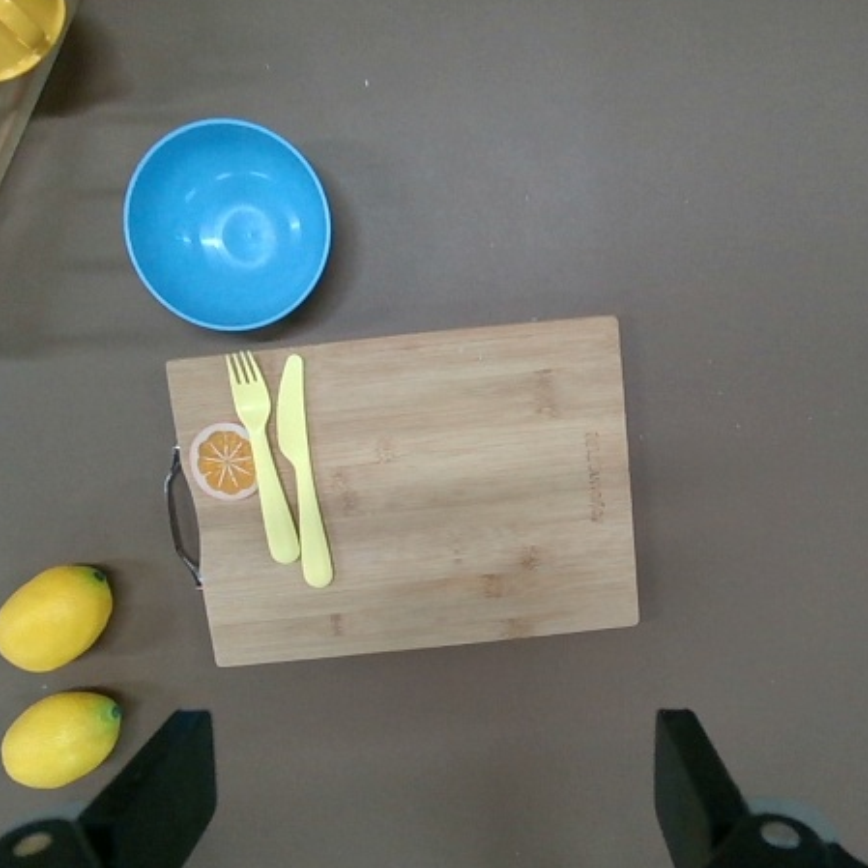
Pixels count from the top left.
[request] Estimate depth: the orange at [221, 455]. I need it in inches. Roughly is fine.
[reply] 21 inches
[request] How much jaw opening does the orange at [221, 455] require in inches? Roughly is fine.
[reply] 2 inches
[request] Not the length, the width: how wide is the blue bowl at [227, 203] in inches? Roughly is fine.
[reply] 5 inches
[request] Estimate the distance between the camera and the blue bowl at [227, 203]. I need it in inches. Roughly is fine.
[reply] 21 inches
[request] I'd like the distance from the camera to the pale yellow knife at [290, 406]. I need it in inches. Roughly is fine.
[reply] 21 inches
